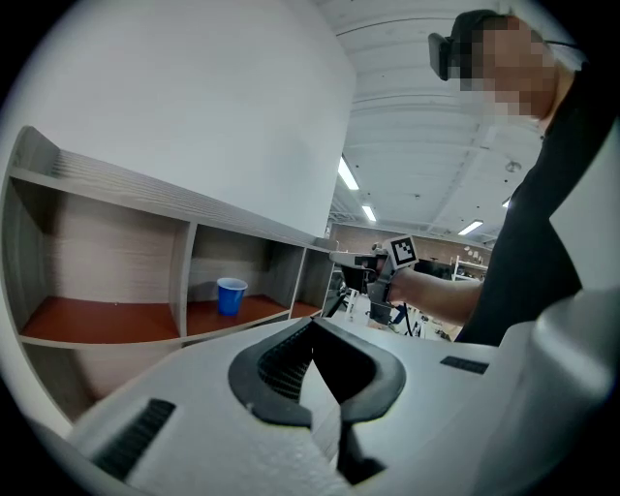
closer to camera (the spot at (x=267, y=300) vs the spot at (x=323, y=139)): The spot at (x=267, y=300)
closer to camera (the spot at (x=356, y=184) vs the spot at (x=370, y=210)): The spot at (x=356, y=184)
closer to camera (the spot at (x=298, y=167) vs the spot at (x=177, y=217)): The spot at (x=177, y=217)
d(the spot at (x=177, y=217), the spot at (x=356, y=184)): 2.47 m
